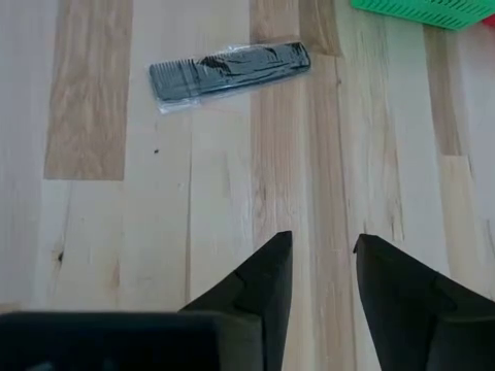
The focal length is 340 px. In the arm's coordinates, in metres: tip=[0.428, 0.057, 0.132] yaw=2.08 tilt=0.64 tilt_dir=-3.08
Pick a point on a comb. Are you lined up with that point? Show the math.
Comb: at (229, 70)
Spot straight below the gripper: (247, 251)
Gap right in the picture ≈ -0.019 m
Gap up in the picture ≈ 0.138 m
Picture right, in the arm's axes = (cos(yaw), sin(yaw)) = (cos(2.08), sin(2.08)) = (-0.487, 0.873)
Picture up, in the arm's axes = (-sin(yaw), cos(yaw)) = (-0.873, -0.487)
Move = gap right × picture right + gap up × picture up = -0.019 × (-0.487, 0.873) + 0.138 × (-0.873, -0.487) = (-0.111, -0.084) m
Goal = tip + move = (0.428, 0.057) + (-0.111, -0.084) = (0.317, -0.027) m
Length of the move = √((-0.111)² + (-0.084)²) = 0.139 m
Lined up (within 0.02 m)? 0.139 ≥ 0.02, so no
